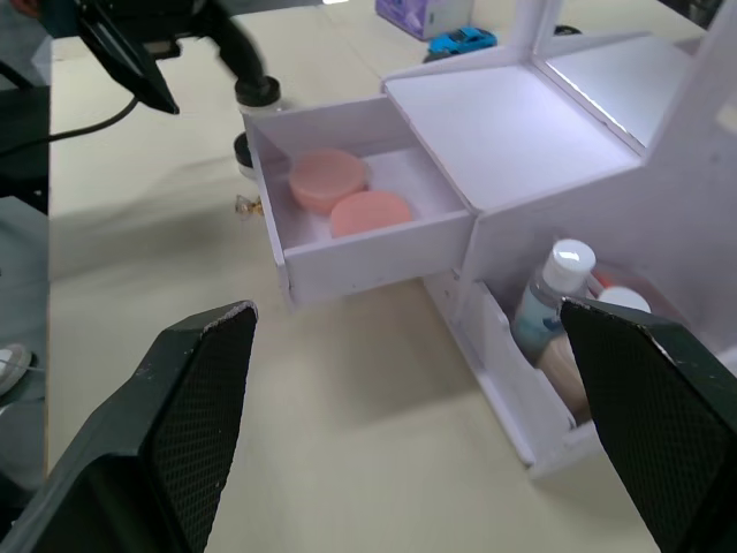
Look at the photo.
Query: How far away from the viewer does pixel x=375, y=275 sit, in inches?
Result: 10.6 in
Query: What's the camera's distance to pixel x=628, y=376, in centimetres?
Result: 7.8 cm
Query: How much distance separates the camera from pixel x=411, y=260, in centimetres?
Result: 27.0 cm
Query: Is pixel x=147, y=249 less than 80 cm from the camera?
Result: yes
